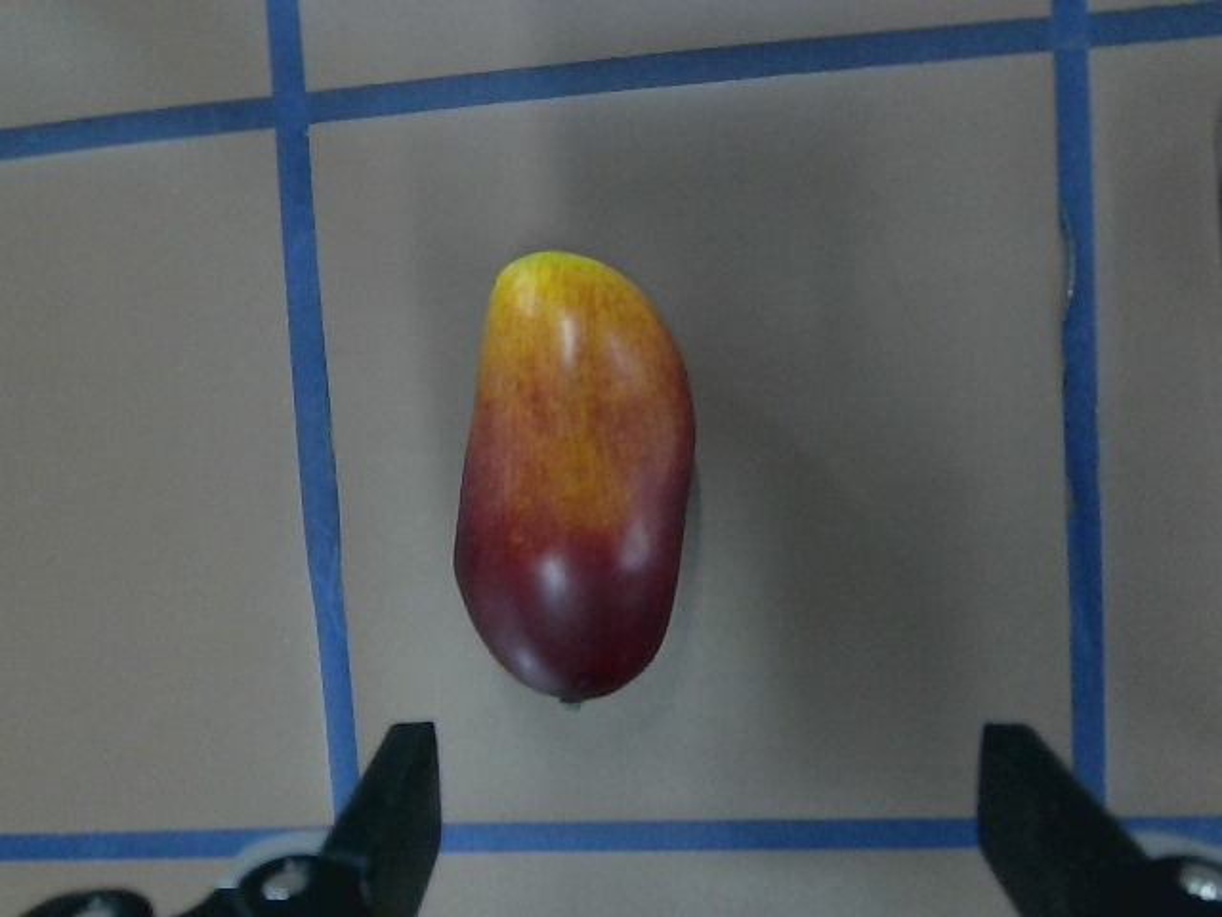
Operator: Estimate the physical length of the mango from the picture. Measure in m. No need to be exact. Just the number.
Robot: 0.12
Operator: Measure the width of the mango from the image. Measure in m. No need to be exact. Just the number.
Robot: 0.07
